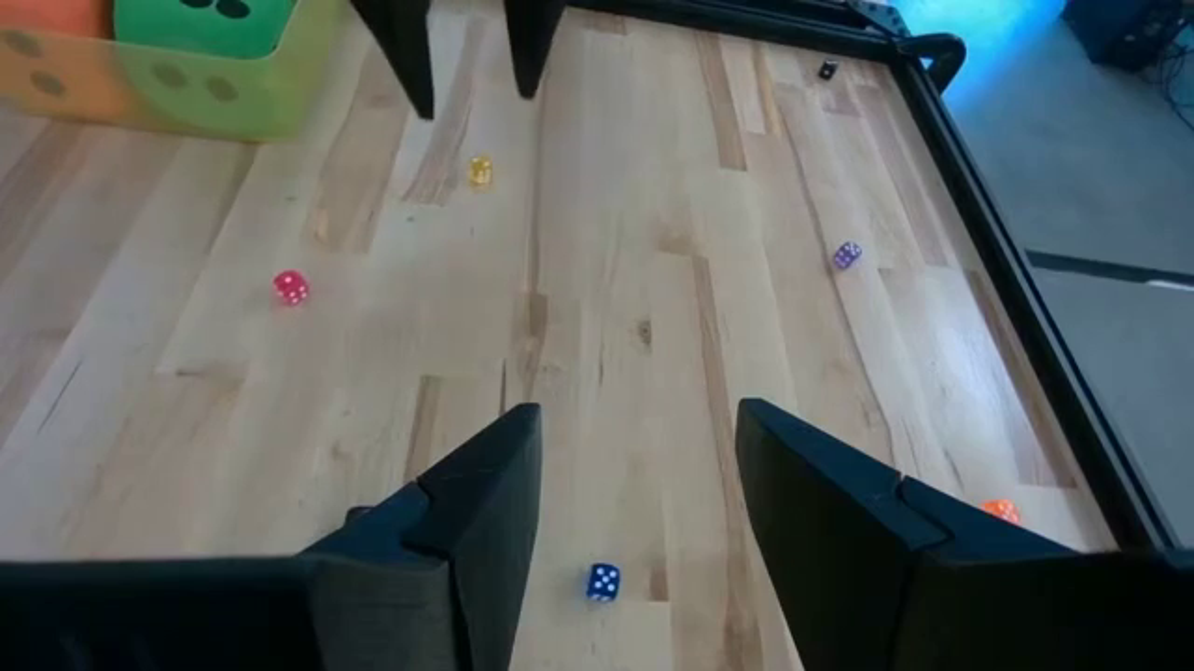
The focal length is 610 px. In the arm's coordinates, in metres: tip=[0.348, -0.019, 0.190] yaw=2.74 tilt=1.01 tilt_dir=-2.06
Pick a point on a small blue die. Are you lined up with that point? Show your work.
Small blue die: at (603, 575)
Going straight down, the gripper lands at: (555, 640)
Offset right in the picture: about 0.019 m
Offset up in the picture: about 0.027 m
Picture right, in the arm's axes = (cos(yaw), sin(yaw)) = (cos(2.74), sin(2.74)) = (-0.920, 0.391)
Picture up, in the arm's axes = (-sin(yaw), cos(yaw)) = (-0.391, -0.920)
Move = offset right * picture right + offset up * picture up = 0.019 * (-0.920, 0.391) + 0.027 * (-0.391, -0.920) = (-0.028, -0.017) m
Target = tip + move = (0.348, -0.019) + (-0.028, -0.017) = (0.320, -0.036) m
Distance to move = sqrt((-0.028)^2 + (-0.017)^2) = 0.033 m
Lined up (within 0.02 m)? 0.033 >= 0.02, so no
